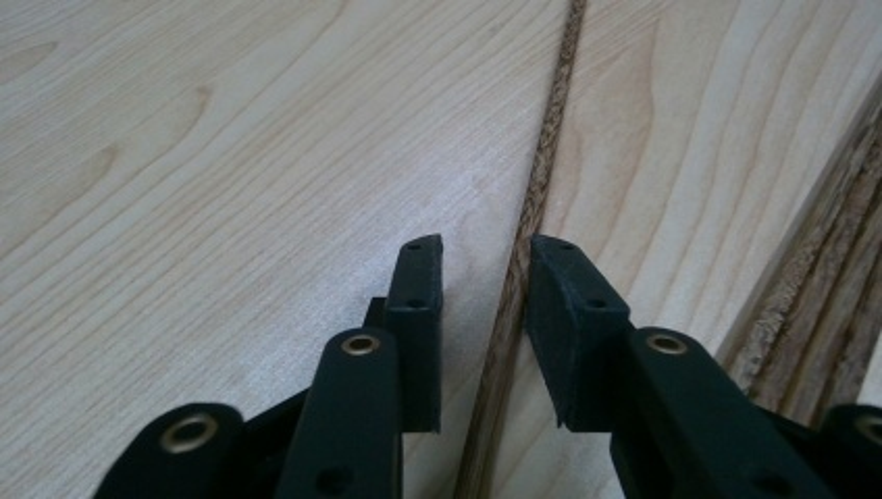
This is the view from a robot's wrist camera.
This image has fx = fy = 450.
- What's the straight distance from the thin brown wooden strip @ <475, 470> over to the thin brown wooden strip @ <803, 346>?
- 80 millimetres
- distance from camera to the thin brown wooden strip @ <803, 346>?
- 103 millimetres
